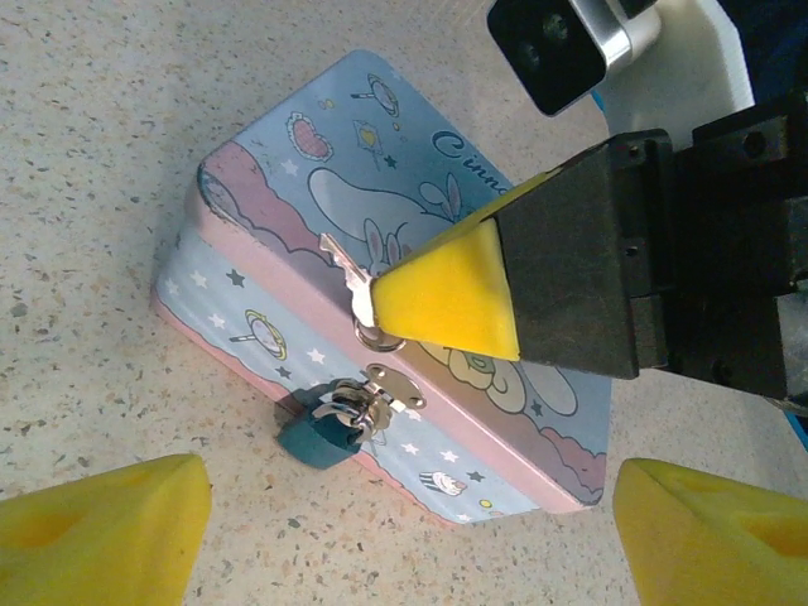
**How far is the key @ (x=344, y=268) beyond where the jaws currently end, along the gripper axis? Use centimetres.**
~6.0 cm

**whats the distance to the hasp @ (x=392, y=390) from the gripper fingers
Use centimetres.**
~6.5 cm

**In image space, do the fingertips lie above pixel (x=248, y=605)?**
yep

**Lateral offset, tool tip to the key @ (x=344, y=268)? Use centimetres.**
1.9 cm to the left

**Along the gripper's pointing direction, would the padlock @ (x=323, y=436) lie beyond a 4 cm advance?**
yep

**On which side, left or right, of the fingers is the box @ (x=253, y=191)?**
left

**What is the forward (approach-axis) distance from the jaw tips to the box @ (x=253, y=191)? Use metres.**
~0.072 m

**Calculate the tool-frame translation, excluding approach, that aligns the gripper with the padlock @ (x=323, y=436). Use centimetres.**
3.1 cm to the left, 4.8 cm down

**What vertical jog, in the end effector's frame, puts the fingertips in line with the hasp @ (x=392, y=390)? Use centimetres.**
2.4 cm down

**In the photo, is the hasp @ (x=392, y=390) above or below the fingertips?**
above

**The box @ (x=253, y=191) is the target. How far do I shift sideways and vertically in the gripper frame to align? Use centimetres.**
4.6 cm to the left, 3.7 cm up

